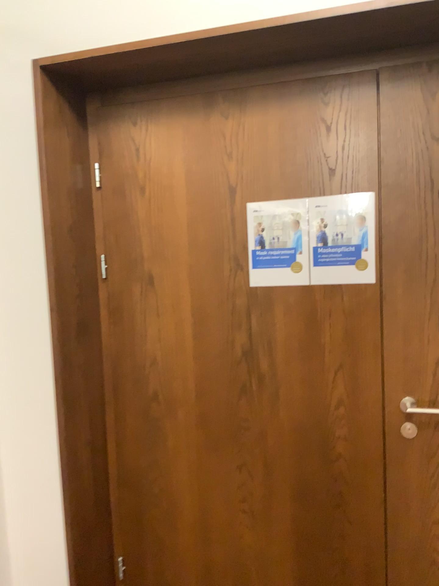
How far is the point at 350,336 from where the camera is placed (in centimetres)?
166

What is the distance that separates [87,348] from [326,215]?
3.27 feet

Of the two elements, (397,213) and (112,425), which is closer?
(397,213)

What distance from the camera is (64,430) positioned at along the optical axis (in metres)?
1.70

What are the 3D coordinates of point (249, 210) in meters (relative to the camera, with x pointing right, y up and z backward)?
(0.11, 0.27, -1.71)

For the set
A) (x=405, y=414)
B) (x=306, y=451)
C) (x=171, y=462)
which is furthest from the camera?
(x=171, y=462)

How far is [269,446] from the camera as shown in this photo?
177 cm

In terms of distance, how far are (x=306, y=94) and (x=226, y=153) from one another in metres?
0.33

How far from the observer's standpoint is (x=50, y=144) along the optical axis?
5.47 ft

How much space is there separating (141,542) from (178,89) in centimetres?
175

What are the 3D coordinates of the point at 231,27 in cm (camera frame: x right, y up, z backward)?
(4, 76, -142)

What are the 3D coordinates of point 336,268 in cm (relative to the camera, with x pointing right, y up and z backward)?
(40, 6, -165)

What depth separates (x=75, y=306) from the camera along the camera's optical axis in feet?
5.87

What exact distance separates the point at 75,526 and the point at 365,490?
3.44ft

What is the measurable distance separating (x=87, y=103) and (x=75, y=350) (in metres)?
0.91

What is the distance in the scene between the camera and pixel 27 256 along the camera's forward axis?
168 cm

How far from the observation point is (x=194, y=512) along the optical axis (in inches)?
74.0

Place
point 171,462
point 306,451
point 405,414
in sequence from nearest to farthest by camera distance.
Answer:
1. point 405,414
2. point 306,451
3. point 171,462

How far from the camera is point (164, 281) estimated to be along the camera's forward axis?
182cm

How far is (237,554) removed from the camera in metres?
1.82

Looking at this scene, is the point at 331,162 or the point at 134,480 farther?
the point at 134,480

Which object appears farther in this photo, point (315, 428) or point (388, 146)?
point (315, 428)

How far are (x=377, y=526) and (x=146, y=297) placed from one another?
3.82 feet
